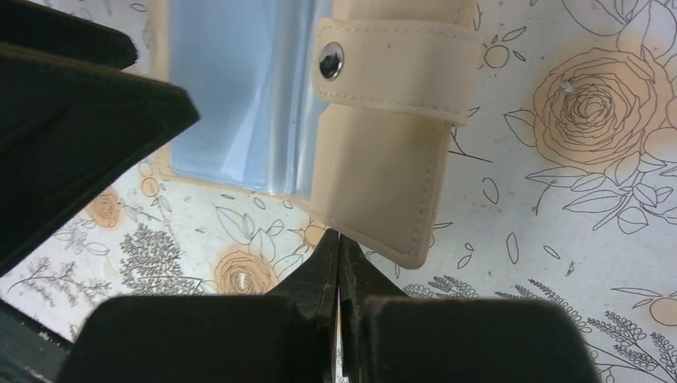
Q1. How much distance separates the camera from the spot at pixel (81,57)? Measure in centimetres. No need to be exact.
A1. 14

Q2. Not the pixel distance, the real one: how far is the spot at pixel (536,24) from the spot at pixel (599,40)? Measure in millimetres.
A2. 20

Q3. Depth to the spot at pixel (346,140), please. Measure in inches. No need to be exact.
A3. 4

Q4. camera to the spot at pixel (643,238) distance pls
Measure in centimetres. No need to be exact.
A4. 12

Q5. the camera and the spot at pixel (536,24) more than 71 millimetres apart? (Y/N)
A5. Y

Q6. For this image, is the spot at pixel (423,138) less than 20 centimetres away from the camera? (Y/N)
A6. Y

